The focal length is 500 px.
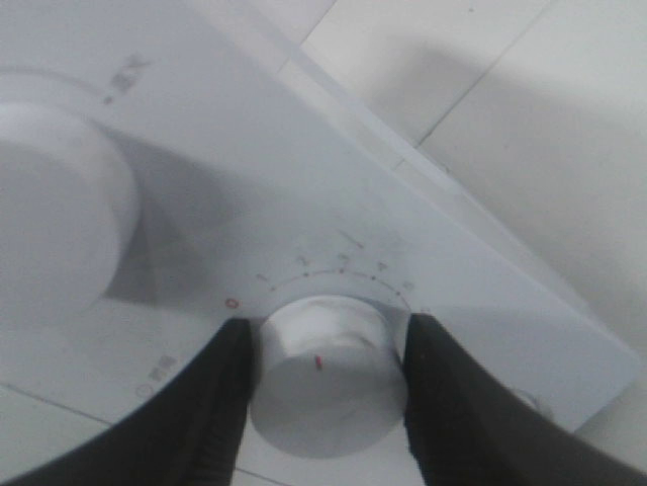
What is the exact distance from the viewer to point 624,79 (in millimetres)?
263

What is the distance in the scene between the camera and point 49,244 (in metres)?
0.088

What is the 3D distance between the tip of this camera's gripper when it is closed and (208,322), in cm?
2.9

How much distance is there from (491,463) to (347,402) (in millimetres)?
49

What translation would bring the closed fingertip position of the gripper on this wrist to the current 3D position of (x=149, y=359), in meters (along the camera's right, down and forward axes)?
(-0.042, 0.002, 0.002)

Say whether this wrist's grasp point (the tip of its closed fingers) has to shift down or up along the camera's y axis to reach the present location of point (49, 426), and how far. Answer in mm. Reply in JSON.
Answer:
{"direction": "down", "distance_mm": 20}

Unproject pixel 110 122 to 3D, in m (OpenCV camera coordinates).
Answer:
(-0.040, -0.019, 0.096)

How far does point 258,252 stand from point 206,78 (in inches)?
1.55

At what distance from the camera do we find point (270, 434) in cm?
11.3

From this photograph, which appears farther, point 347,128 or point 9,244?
point 347,128

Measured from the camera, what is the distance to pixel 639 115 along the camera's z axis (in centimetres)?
24.2

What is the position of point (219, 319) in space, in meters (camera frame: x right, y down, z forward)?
(-0.025, 0.023, 0.121)

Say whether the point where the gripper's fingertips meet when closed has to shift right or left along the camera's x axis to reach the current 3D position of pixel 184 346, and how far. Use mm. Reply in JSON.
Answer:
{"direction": "left", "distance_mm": 34}

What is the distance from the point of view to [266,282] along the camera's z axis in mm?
118

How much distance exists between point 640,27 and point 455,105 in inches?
5.30

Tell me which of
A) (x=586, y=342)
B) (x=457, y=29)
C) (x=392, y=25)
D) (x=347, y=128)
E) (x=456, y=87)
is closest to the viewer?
(x=347, y=128)

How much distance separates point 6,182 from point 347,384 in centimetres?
7.5

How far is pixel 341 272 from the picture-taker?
0.120m

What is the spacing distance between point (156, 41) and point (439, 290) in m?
0.085

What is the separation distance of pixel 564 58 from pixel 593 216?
0.437ft

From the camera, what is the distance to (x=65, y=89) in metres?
0.093

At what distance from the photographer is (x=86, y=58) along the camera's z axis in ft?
0.299

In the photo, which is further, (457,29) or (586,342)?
(457,29)

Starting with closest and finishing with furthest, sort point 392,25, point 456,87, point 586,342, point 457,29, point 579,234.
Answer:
point 586,342 → point 579,234 → point 456,87 → point 457,29 → point 392,25

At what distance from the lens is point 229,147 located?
0.337ft

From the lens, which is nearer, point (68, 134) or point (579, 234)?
point (68, 134)

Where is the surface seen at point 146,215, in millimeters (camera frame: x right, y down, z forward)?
(-37, -2, 105)
